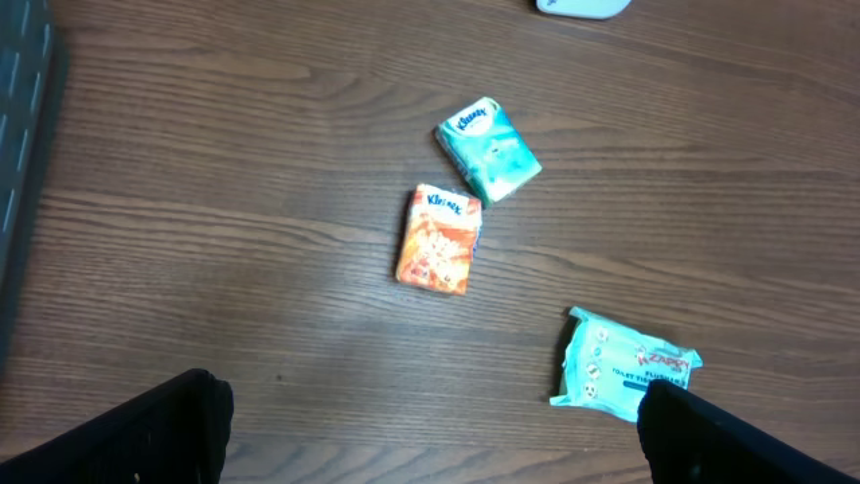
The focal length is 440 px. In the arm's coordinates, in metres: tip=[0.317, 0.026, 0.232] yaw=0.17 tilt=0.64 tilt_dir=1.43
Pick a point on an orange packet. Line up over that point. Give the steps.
Orange packet: at (444, 226)
Spot straight below the gripper: (359, 334)
Error right in the picture ≈ 0.057 m
Error up in the picture ≈ 0.079 m
Picture right, in the arm's axes = (cos(yaw), sin(yaw)) = (cos(0.17), sin(0.17)) = (0.986, 0.169)
Picture up, in the arm's axes = (-sin(yaw), cos(yaw)) = (-0.169, 0.986)
Move = error right * picture right + error up * picture up = 0.057 * (0.986, 0.169) + 0.079 * (-0.169, 0.986) = (0.043, 0.088) m
New position = tip + move = (0.317, 0.026) + (0.043, 0.088) = (0.360, 0.114) m
Length of the move = sqrt(0.043^2 + 0.088^2) = 0.098 m
Already lined up (within 0.02 m)? 0.098 >= 0.02, so no
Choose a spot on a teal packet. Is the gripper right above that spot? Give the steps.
Teal packet: at (616, 358)
Spot straight below the gripper: (359, 334)
Error right in the picture ≈ 0.201 m
Error up in the picture ≈ -0.017 m
Picture right, in the arm's axes = (cos(yaw), sin(yaw)) = (cos(0.17), sin(0.17)) = (0.986, 0.169)
Picture up, in the arm's axes = (-sin(yaw), cos(yaw)) = (-0.169, 0.986)
Move = error right * picture right + error up * picture up = 0.201 * (0.986, 0.169) + (-0.017) * (-0.169, 0.986) = (0.201, 0.017) m
New position = tip + move = (0.317, 0.026) + (0.201, 0.017) = (0.518, 0.043) m
Length of the move = sqrt(0.201^2 + 0.017^2) = 0.202 m
Lined up (within 0.02 m)? 0.202 >= 0.02, so no
